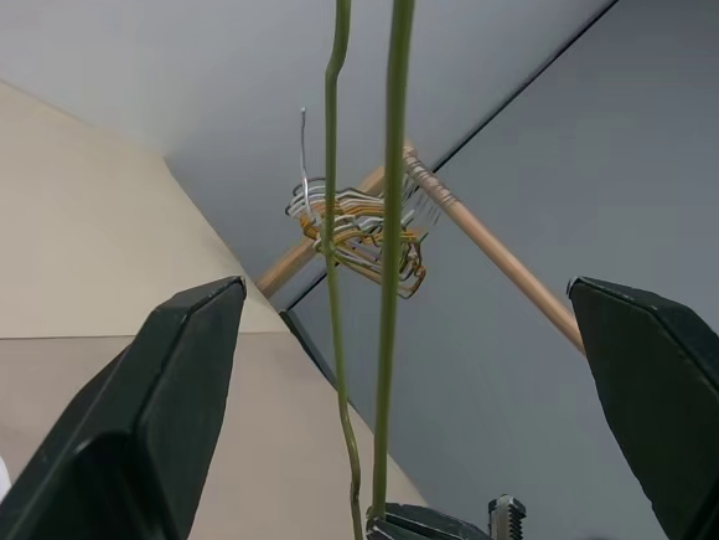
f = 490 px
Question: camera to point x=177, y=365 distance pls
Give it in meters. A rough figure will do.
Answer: Looking through the camera, point x=177, y=365 is about 0.07 m away.

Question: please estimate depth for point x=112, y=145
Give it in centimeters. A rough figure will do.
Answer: Point x=112, y=145 lies at roughly 70 cm from the camera.

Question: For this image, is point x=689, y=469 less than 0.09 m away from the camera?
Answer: yes

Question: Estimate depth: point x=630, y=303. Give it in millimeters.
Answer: In this image, the depth of point x=630, y=303 is roughly 84 mm.

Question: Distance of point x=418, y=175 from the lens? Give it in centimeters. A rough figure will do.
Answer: Relative to the camera, point x=418, y=175 sits at a depth of 73 cm.

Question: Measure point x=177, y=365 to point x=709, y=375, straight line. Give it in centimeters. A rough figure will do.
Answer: Measured point to point, point x=177, y=365 and point x=709, y=375 are 7 cm apart.

